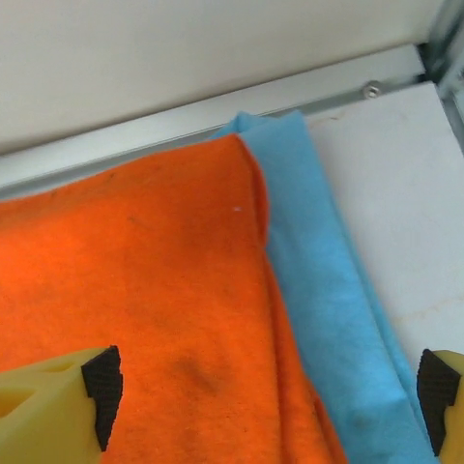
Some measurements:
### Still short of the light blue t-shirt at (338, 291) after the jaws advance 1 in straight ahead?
yes

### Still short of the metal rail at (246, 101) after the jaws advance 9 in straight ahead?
no

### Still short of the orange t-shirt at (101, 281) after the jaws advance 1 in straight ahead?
yes

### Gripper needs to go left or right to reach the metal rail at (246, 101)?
left

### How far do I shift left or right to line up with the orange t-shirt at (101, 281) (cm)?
left: 6.8 cm

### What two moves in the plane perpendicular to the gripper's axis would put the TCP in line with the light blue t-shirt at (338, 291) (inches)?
right: 1.3 in; down: 1.3 in

